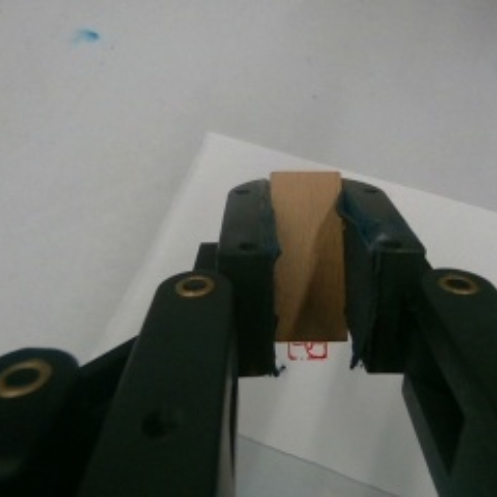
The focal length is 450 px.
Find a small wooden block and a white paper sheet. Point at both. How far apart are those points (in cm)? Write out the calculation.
Small wooden block: pixel (307, 270), depth ≈ 10.2 cm
White paper sheet: pixel (326, 413), depth ≈ 14.3 cm
Gap in the image plane ≈ 4.9 cm
Depth gap = 14.3 - 10.2 = 4.1 cm
Straight-line distance = √(gap in the image plane² + depth gap²) = √(4.9² + 4.1²) = 6.4 cm
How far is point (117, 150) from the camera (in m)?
0.18
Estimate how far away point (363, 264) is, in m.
0.09
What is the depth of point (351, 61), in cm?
18.8
